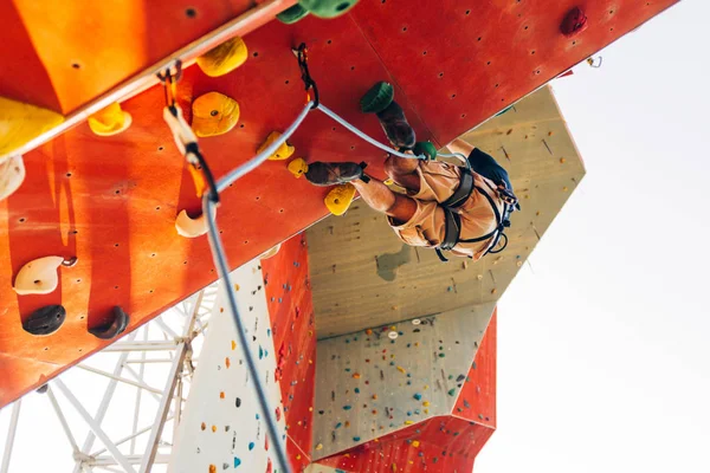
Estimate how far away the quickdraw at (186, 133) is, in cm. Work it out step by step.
Endpoints: (175, 61), (215, 204)
Real span ≈ 27.4 cm
Span in pixels = √((215 − 175)² + (204 − 61)²) = 148 px
Focal length ≈ 520 px
Distance = focal length × real span ÷ span in pixels = 520 × 27.4 ÷ 148 = 96.3 cm
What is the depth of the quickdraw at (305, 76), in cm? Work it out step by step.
Endpoints: (298, 44), (316, 108)
Real span ≈ 20.5 cm
Span in pixels = √((316 − 298)² + (108 − 44)²) = 66 px
Distance = focal length × real span ÷ span in pixels = 520 × 20.5 ÷ 66 = 161.5 cm
